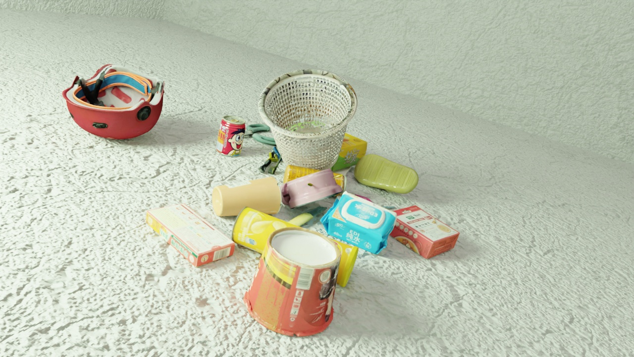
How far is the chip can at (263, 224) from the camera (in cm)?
78.6
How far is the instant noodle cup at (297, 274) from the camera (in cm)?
67.0
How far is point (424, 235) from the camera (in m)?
0.974
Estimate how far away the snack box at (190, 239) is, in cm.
78.4
